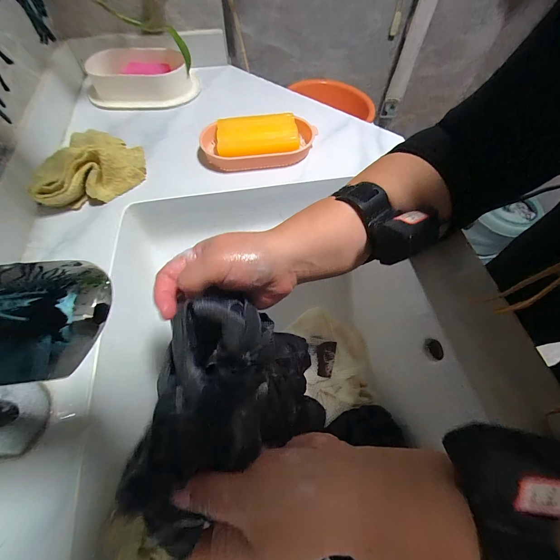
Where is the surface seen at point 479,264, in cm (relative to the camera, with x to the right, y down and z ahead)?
(20.2, -1.5, 28.2)

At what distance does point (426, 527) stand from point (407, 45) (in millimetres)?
1576

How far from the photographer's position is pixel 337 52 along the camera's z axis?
4.102 ft

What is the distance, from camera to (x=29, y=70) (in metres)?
0.37

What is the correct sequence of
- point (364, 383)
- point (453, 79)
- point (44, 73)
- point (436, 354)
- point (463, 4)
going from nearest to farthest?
1. point (436, 354)
2. point (364, 383)
3. point (44, 73)
4. point (463, 4)
5. point (453, 79)

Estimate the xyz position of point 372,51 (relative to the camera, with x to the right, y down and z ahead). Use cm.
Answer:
(41.4, -102.2, 124.8)

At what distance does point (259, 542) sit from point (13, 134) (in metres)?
0.47

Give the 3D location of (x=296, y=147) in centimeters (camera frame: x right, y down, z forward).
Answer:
(2.1, -17.2, 36.2)

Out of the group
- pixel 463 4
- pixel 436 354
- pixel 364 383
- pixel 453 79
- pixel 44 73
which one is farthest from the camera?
pixel 453 79

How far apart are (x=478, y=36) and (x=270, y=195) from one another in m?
1.59

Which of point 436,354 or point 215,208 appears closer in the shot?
point 436,354

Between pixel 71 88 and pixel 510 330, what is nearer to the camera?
pixel 510 330

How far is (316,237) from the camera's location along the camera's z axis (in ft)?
0.79

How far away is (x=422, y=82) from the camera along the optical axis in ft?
4.51

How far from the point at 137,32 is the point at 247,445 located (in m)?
0.61

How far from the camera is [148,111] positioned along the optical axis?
1.439 ft

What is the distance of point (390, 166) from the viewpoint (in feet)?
0.89

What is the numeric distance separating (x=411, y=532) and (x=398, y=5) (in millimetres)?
1624

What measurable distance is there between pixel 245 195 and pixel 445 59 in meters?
1.59

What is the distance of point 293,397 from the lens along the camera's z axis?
33.1 centimetres

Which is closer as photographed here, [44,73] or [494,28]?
[44,73]

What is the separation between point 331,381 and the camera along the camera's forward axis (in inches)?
13.89

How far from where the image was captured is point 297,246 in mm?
236
